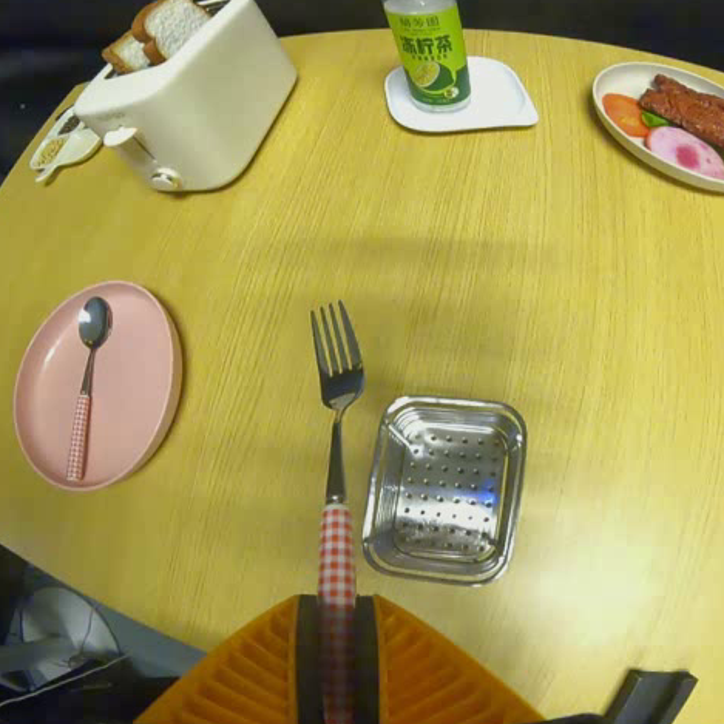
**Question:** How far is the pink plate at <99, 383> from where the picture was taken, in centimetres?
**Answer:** 43.3 centimetres

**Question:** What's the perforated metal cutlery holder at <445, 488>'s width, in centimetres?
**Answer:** 9.7 centimetres

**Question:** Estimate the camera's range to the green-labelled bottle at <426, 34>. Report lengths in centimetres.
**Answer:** 29.5 centimetres

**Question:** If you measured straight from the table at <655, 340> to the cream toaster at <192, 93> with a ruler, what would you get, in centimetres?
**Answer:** 42.7 centimetres

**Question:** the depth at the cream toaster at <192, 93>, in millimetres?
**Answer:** 330 millimetres

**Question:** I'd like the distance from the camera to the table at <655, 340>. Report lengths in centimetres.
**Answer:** 31.2 centimetres

